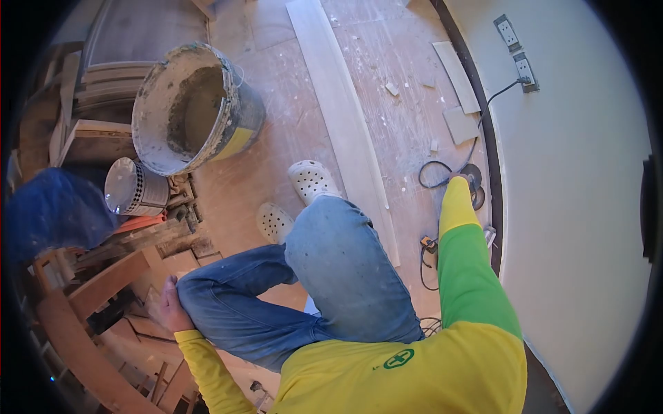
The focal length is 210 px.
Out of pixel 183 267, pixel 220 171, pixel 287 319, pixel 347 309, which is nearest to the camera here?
pixel 347 309

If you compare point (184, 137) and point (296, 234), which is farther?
point (184, 137)

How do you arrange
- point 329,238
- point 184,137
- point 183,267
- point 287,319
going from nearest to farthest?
point 329,238 → point 287,319 → point 184,137 → point 183,267

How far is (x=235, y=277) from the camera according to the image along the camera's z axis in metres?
0.424

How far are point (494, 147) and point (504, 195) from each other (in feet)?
0.591

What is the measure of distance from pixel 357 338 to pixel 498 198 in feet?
2.329

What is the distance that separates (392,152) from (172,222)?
32.28 inches

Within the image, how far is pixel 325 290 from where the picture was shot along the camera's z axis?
0.235 metres

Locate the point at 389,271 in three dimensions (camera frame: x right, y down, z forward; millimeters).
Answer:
(75, 84, 270)

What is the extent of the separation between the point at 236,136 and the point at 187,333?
1.526ft

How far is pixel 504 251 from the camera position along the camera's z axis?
653 millimetres

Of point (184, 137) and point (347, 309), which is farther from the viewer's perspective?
point (184, 137)

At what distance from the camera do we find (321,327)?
0.397 meters

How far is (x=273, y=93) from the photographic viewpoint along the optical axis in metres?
0.613

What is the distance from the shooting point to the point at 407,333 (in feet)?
1.067

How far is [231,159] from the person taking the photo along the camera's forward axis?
673mm

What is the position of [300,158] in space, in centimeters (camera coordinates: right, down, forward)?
(-10.5, -16.1, 66.3)

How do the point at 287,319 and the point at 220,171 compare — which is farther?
the point at 220,171

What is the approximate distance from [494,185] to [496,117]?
0.257 metres

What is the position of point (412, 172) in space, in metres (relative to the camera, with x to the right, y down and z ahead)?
(0.265, -0.122, 0.672)

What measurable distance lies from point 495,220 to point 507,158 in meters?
0.261

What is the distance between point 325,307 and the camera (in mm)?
269

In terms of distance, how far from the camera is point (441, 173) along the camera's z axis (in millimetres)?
660
